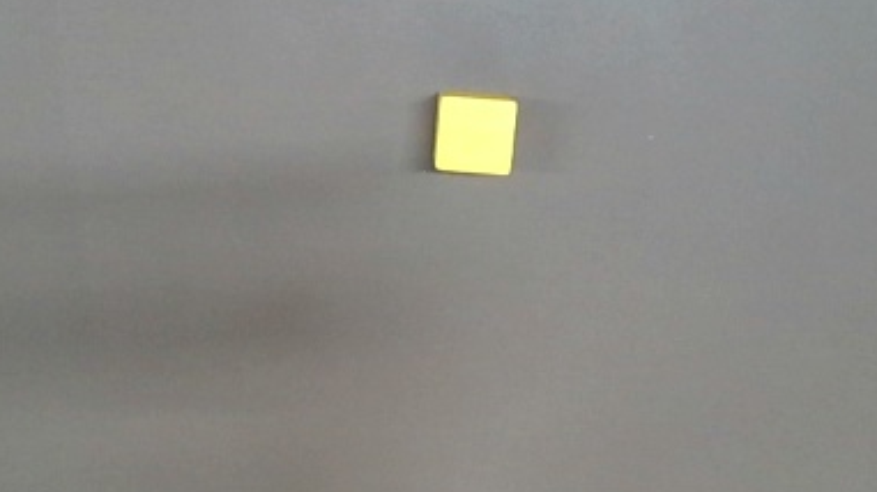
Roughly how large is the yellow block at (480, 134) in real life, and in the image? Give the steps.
Physical size: about 5.5 cm
Edges: (431, 132), (516, 137)
Size in the image = sqrt((516 - 431)^2 + (137 - 132)^2) = 85 px
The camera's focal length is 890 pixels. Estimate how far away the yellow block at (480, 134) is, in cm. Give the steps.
Depth = focal length * physical size / size in the image = 890 * 5.5 / 85 = 57.6 cm
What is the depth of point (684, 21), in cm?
60.9
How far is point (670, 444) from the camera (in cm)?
67.1
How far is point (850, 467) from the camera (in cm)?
67.2
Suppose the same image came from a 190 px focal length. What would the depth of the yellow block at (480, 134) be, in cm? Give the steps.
Depth = focal length * physical size / size in the image = 190 * 5.5 / 85 = 12.3 cm
